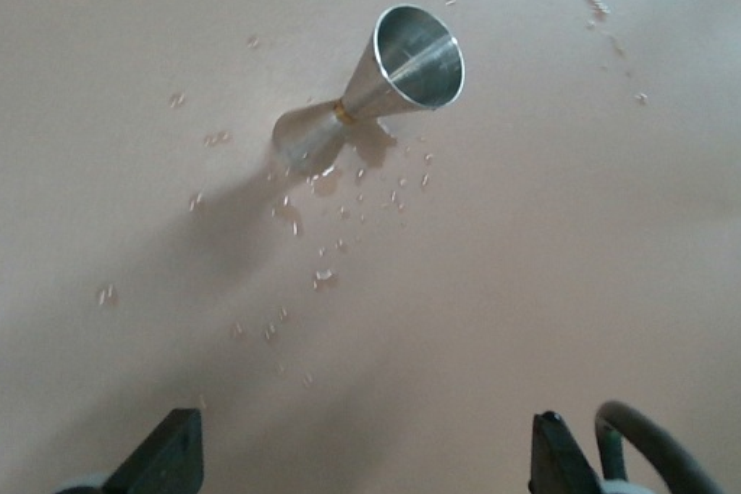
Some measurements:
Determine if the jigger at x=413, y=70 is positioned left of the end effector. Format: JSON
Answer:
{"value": false}
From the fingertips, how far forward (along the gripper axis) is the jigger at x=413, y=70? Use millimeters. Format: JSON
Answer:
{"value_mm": 109}
